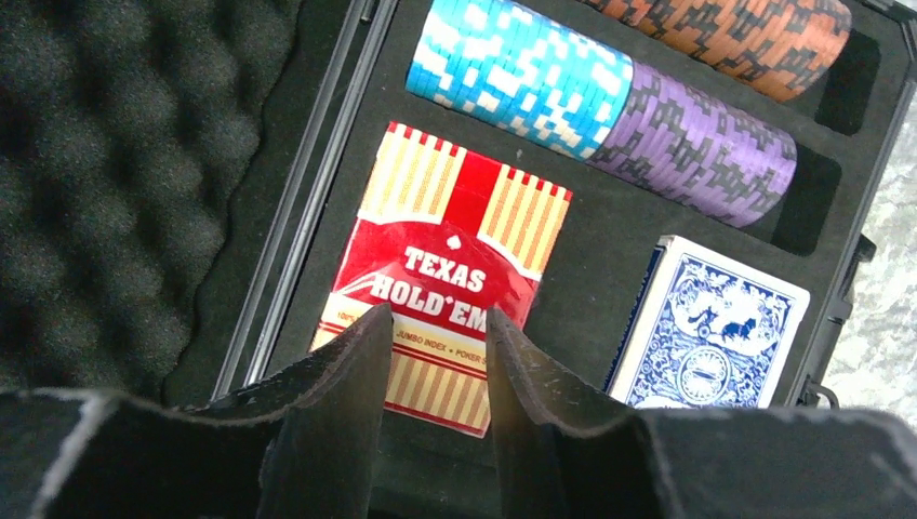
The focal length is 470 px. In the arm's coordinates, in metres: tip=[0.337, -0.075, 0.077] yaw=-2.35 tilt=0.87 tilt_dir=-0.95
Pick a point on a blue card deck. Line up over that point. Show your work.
Blue card deck: at (717, 313)
Spot straight below the gripper: (435, 314)
Error right in the picture: about 0.106 m
Error up in the picture: about -0.001 m
Picture right, in the arm's axes = (cos(yaw), sin(yaw)) = (cos(-2.35), sin(-2.35)) = (-0.703, -0.711)
Picture up, in the arm's axes = (-sin(yaw), cos(yaw)) = (0.711, -0.703)
Move = error right * picture right + error up * picture up = 0.106 * (-0.703, -0.711) + (-0.001) * (0.711, -0.703) = (-0.075, -0.075) m
Goal = tip + move = (0.337, -0.075) + (-0.075, -0.075) = (0.262, -0.150) m
Length of the move = sqrt((-0.075)^2 + (-0.075)^2) = 0.106 m
Lined up before moving (within 0.02 m)? 0.106 >= 0.02, so no
